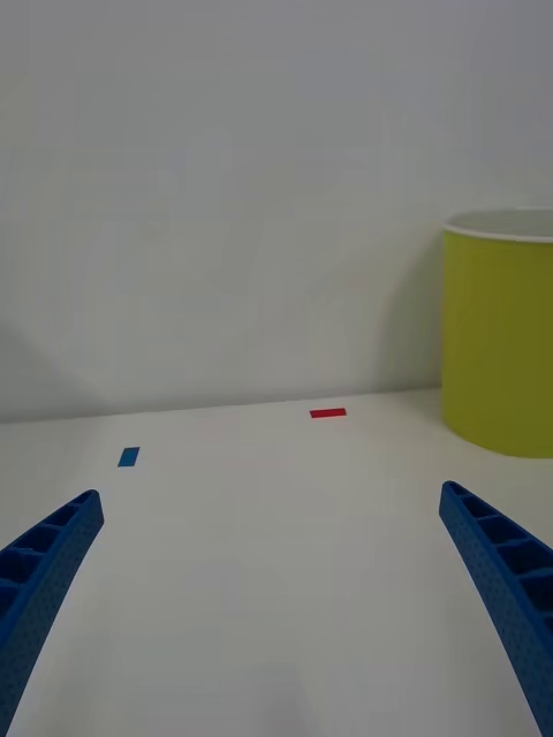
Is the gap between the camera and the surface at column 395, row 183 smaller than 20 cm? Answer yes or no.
No
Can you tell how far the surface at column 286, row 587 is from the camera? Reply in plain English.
Measured from the camera, the surface at column 286, row 587 is 35 cm away.
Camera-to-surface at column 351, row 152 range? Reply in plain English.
The distance between the lens and the surface at column 351, row 152 is 49 cm.
